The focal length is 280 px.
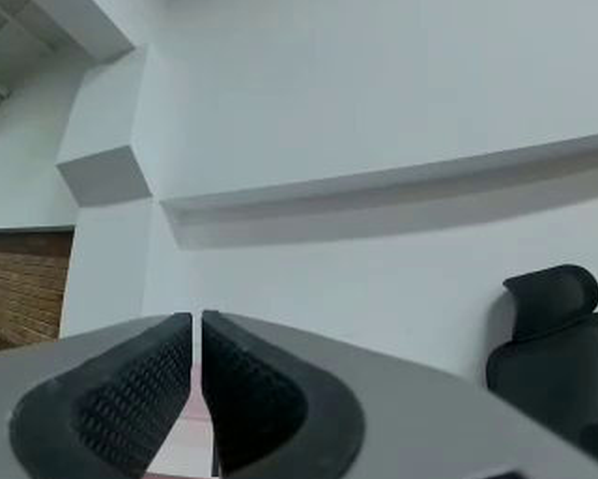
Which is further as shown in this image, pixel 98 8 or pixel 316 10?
pixel 316 10

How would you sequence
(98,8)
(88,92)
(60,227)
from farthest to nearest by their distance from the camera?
(60,227) → (88,92) → (98,8)

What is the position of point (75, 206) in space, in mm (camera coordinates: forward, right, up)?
(1015, -1001, 111)

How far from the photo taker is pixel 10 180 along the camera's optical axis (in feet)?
3.826

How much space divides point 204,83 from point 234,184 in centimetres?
49.2

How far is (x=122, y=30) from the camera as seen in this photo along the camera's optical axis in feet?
2.556

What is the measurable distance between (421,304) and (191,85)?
1.137 metres

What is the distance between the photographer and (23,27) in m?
1.114

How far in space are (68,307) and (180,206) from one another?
605mm

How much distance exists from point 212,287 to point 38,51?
2.669 metres

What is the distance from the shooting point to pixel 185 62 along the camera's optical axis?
1.025 m

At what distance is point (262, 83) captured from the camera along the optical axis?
934 mm

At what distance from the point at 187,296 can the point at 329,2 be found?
1.309 m

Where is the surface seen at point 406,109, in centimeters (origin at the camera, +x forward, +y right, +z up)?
(83.2, 34.5, 37.0)

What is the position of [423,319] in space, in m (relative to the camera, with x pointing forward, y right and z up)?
(0.869, 0.365, -0.233)

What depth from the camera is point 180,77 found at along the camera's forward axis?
1.011 meters

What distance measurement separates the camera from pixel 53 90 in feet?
4.230

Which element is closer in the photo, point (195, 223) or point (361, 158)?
point (361, 158)

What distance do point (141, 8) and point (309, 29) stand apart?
2.657 feet

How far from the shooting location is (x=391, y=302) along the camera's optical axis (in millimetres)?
891

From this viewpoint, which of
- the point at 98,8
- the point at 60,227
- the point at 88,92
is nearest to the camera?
the point at 98,8

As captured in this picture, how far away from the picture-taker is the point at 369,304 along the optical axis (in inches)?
35.49
